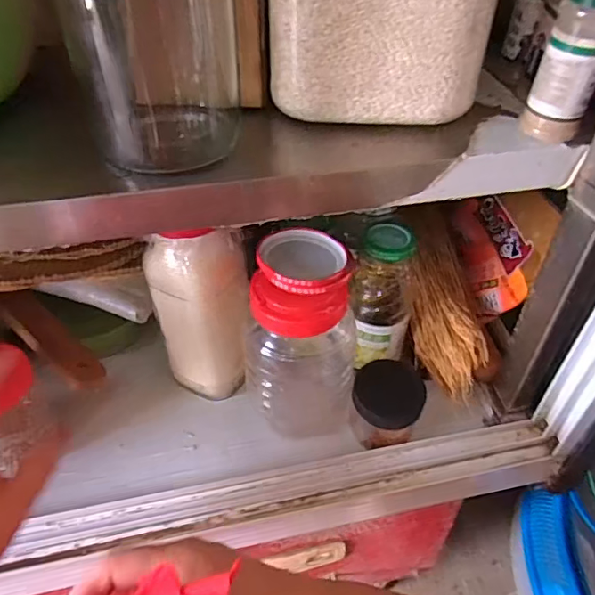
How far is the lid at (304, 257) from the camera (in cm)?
41.3
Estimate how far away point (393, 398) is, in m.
0.446
